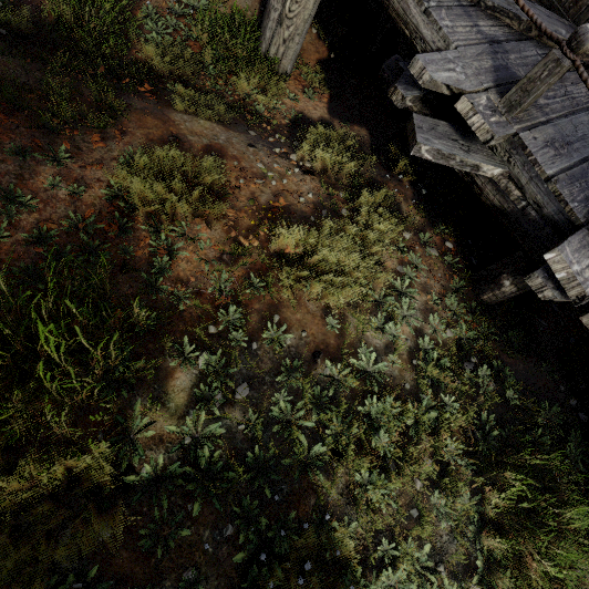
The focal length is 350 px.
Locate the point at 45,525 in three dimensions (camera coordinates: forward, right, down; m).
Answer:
(2.12, -1.49, 1.38)

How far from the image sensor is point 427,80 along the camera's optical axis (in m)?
3.22

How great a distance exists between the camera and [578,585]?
322cm

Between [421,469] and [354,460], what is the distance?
0.79m

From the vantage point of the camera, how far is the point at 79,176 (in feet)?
10.5

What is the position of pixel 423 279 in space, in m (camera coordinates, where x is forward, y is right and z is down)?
(4.19, 1.52, -0.18)

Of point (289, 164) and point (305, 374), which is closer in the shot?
point (305, 374)

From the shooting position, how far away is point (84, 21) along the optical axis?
4.57 metres

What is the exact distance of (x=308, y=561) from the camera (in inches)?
98.0

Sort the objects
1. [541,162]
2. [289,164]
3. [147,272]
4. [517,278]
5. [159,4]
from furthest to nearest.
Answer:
[159,4] > [289,164] > [517,278] > [541,162] > [147,272]

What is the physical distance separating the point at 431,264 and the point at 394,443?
2260mm

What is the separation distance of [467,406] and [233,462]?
7.74 feet

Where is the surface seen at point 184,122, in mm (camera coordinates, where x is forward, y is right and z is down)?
(4021, -1266, -1972)

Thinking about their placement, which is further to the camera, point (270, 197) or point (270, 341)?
point (270, 197)

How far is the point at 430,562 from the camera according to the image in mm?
2896

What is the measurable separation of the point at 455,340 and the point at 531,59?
10.5 ft

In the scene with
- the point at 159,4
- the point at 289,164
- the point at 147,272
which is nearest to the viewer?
the point at 147,272

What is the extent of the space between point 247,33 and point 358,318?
4.88 m

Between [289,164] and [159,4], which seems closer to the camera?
[289,164]

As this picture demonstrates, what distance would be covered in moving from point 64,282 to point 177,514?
179cm

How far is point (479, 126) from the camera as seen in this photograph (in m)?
3.23

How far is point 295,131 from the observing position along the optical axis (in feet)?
17.5

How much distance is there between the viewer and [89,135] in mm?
3467
